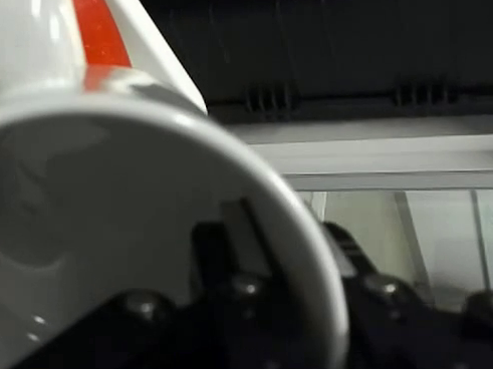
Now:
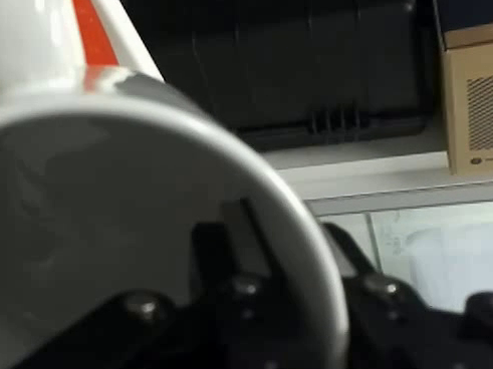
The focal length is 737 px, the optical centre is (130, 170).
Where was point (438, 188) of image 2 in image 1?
out of view
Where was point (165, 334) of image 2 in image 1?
on the gripper
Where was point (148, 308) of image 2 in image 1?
on the gripper
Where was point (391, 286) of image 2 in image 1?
on the gripper
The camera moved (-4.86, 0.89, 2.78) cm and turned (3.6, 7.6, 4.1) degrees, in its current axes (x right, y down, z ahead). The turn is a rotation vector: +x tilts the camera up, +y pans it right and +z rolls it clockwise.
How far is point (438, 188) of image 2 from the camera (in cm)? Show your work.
Match in image 1: out of view, so can't triangulate
Estimated depth: about 158.8 cm
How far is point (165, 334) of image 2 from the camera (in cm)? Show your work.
Match in image 1: it moves with the camera, so can't triangulate
Estimated depth: about 11.6 cm
